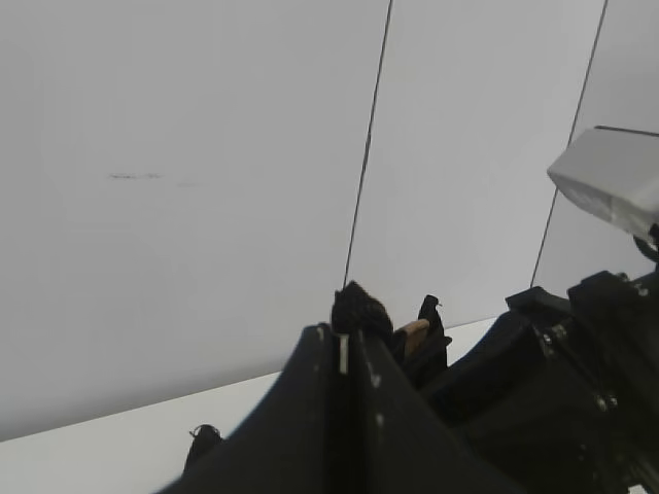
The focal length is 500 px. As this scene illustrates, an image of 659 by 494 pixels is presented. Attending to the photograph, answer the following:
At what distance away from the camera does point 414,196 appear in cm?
62.0

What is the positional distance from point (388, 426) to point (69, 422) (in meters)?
0.477

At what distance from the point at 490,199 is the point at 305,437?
0.679 meters

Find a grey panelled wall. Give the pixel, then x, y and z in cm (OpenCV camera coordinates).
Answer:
(207, 154), at (-10.9, -6.7, 45.2)

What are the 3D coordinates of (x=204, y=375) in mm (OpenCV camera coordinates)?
(-130, 151, 530)

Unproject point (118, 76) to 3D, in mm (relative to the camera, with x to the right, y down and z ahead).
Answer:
(-161, -118, 391)

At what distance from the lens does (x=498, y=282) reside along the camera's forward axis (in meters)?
0.790

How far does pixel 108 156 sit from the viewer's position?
406mm

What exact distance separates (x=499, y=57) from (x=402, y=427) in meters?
0.631

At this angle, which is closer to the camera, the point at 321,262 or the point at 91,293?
the point at 91,293

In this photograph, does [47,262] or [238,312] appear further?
[238,312]

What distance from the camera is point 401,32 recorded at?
1.733 feet

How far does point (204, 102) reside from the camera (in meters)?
0.434

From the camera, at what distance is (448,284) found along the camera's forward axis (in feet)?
2.358

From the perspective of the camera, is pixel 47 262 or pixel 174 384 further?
pixel 174 384

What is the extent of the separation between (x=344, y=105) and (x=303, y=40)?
7.9cm

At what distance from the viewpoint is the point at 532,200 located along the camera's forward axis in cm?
76.9

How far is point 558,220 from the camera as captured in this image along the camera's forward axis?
80.1 centimetres
